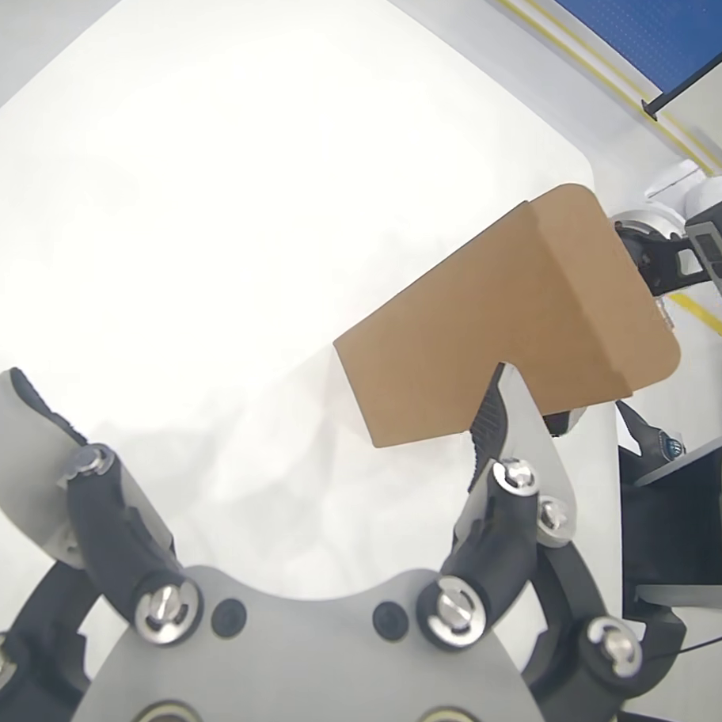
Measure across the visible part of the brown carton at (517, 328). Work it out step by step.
Real span ≈ 16.6 cm
Edge pixels: (360, 407), (636, 269)
Apparent span = sqrt((636 - 360)^2 + (407 - 269)^2) = 309 px
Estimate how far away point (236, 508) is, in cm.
21.7
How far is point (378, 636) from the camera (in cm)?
5.6
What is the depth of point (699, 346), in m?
1.727
